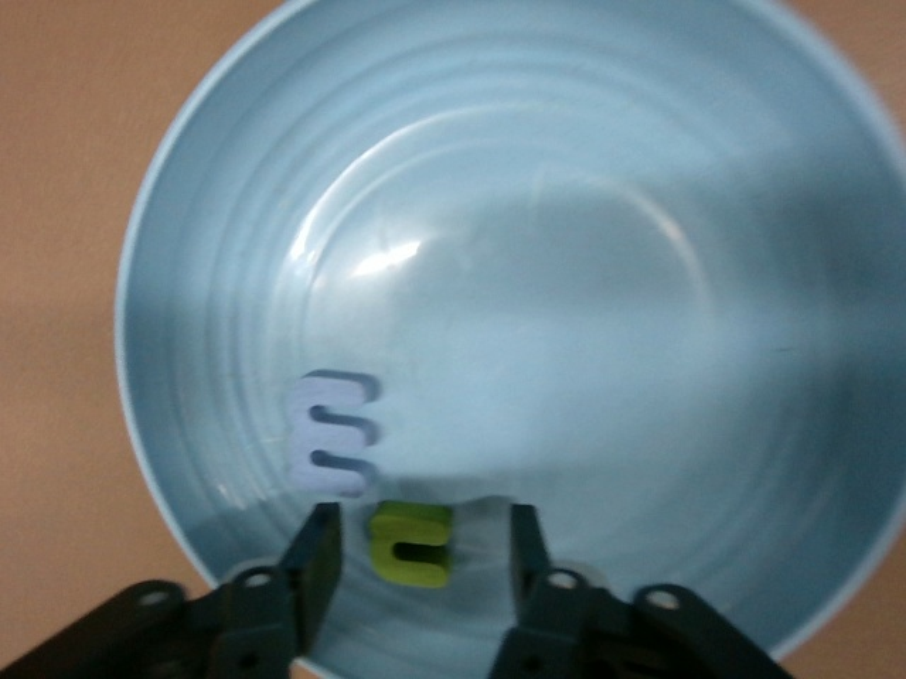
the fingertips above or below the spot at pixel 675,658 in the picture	above
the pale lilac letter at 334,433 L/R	left
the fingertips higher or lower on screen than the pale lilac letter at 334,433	lower
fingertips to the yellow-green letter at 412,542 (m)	0.005
